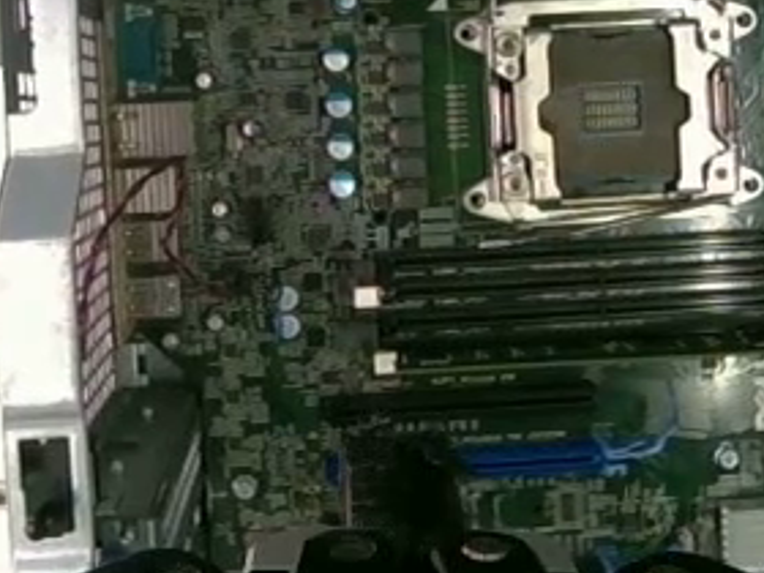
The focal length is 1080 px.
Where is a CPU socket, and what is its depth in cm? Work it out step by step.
Location: (609, 85)
Edges: (490, 113), (730, 102)
Span in the image = sqrt((730 - 490)^2 + (113 - 102)^2) = 240 px
Real span: about 8.1 cm
Depth = focal length * real span / span in the image = 1080 * 8.1 / 240 = 36.5 cm
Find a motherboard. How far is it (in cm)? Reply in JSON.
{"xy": [579, 167], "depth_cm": 35.8}
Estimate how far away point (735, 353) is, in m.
0.35
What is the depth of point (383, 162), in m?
0.36
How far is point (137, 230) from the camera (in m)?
0.34
